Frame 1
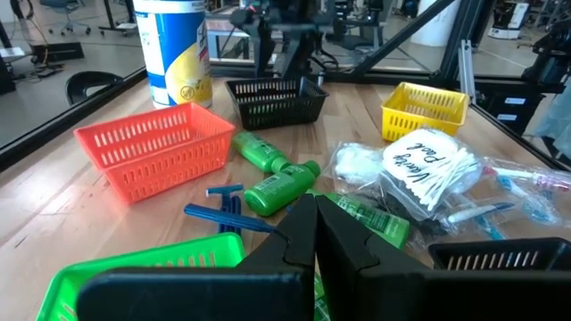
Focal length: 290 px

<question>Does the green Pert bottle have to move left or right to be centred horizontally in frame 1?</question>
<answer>Left</answer>
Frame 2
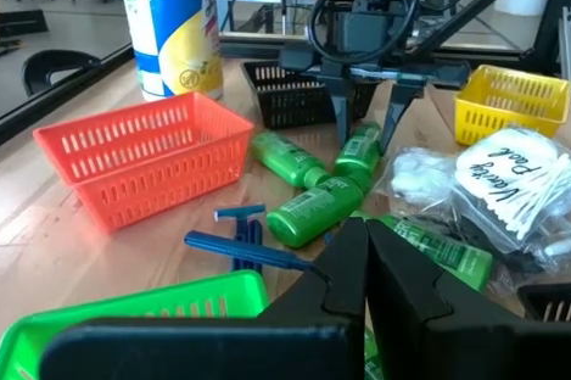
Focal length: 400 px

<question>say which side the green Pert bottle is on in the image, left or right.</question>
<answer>Right</answer>
